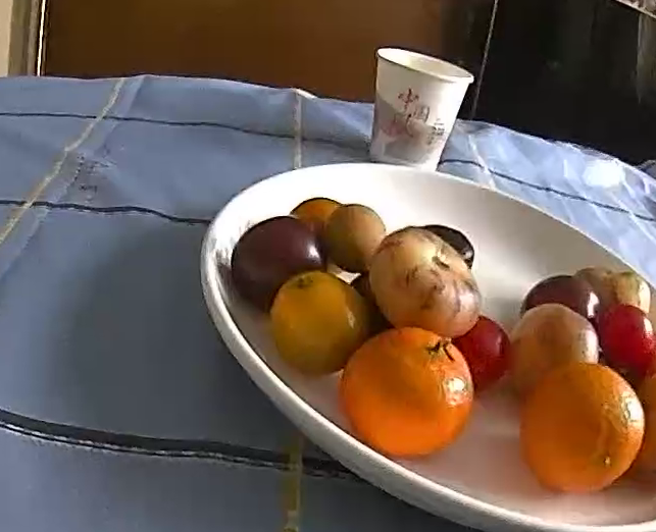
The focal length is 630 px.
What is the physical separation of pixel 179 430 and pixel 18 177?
238 millimetres

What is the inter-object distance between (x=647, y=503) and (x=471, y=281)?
11.0cm

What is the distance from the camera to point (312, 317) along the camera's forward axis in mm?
225

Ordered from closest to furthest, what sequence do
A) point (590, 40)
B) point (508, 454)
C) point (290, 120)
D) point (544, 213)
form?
point (508, 454), point (544, 213), point (290, 120), point (590, 40)

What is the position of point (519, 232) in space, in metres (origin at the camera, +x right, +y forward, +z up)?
(0.117, 0.373, 0.024)

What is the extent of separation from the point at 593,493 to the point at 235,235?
183mm

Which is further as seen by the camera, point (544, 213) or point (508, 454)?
point (544, 213)

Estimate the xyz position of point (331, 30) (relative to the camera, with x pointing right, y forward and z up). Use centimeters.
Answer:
(2.1, 122.3, 48.6)

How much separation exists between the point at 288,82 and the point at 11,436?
115.5cm

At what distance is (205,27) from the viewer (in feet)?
3.89

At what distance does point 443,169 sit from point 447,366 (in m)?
0.31

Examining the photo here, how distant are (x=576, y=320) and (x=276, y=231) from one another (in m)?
0.13

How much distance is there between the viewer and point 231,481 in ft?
0.65

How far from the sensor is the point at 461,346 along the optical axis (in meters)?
0.24

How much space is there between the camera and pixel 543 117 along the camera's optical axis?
49.22 inches

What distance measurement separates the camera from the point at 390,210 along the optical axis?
36.2 centimetres

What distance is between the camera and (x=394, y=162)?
0.47 m

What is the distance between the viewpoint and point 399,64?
1.432ft

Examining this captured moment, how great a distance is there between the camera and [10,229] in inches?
12.16

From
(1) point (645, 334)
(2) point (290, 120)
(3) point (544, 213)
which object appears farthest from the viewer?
(2) point (290, 120)

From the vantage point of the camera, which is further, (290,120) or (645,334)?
(290,120)

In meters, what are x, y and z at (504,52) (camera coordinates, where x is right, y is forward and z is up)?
(0.361, 1.190, 0.443)
